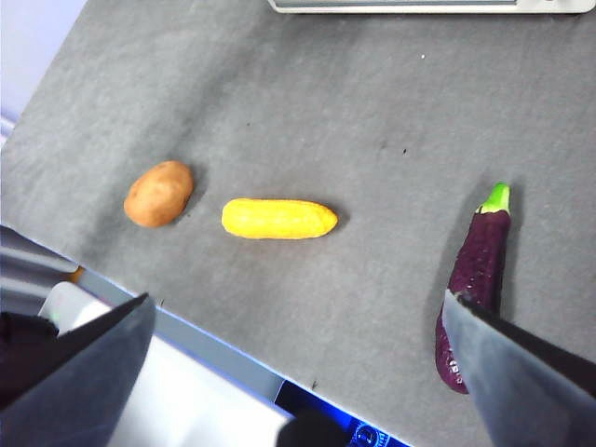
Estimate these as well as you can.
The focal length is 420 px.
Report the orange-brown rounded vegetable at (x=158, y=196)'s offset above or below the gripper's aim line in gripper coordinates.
down: 80 mm
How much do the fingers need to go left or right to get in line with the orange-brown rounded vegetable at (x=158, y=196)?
left: 175 mm
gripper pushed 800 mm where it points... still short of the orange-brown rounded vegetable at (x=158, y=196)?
no
